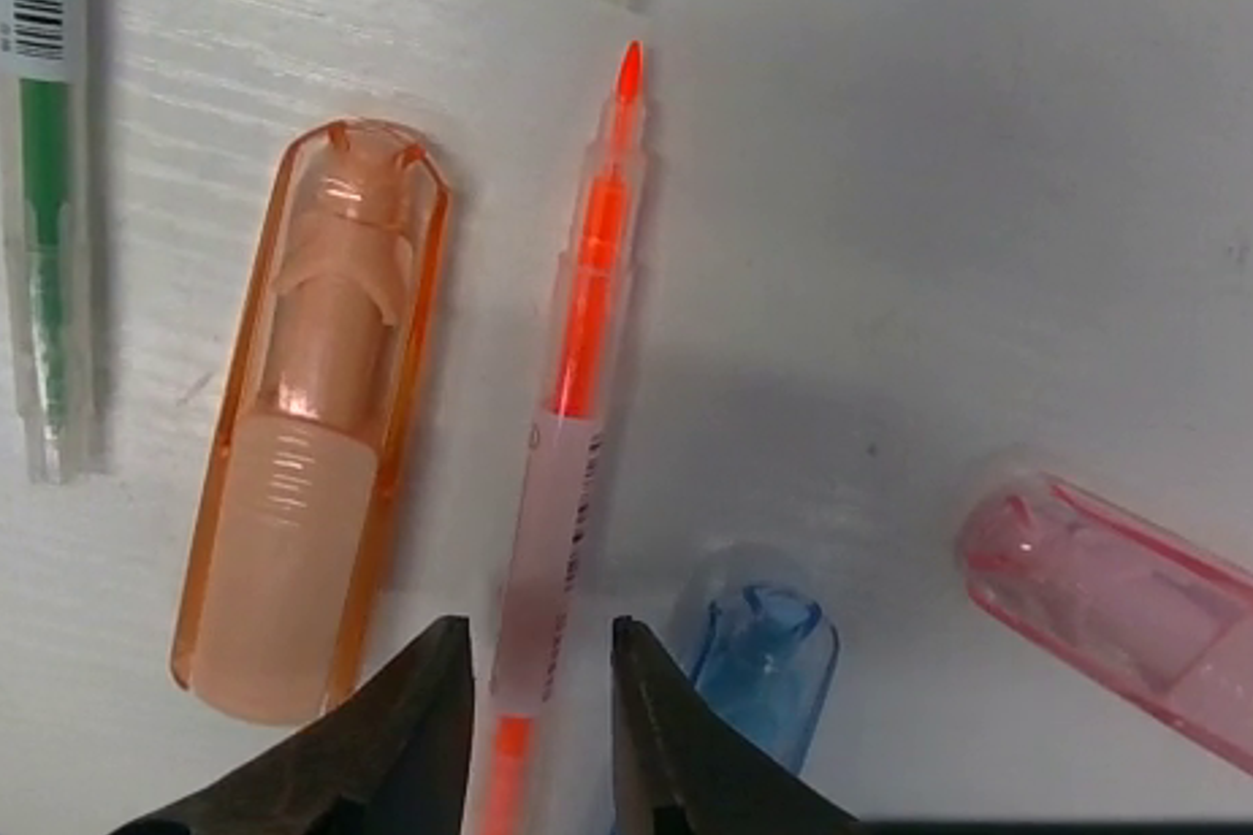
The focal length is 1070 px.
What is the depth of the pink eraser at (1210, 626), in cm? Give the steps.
Real span ~ 2.5 cm
Edge pixels: (1161, 720), (1241, 569)
Apparent span = sqrt((1241 - 1161)**2 + (720 - 569)**2) = 171 px
Depth = focal length * real span / apparent span = 1070 * 2.5 / 171 = 15.6 cm
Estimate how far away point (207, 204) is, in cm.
13.3
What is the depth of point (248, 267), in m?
0.136
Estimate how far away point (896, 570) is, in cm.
15.6
